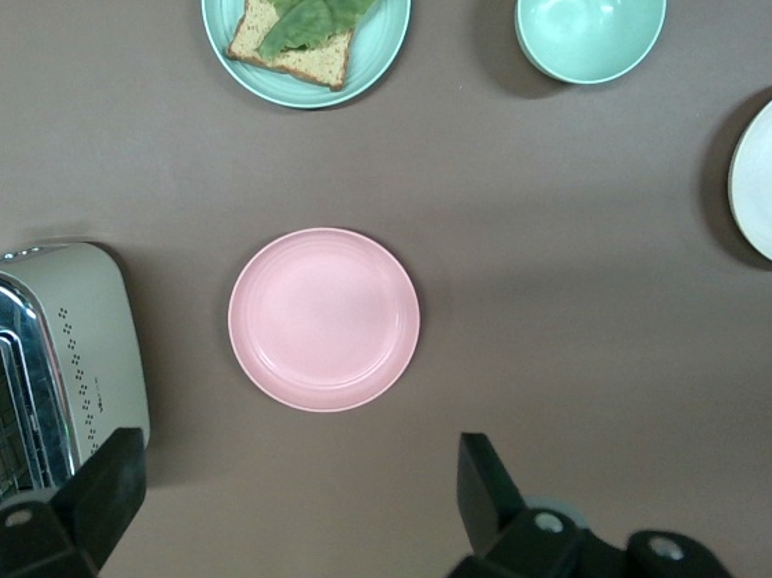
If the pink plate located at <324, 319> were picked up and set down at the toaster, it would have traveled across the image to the left.
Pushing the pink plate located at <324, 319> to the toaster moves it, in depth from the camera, closer
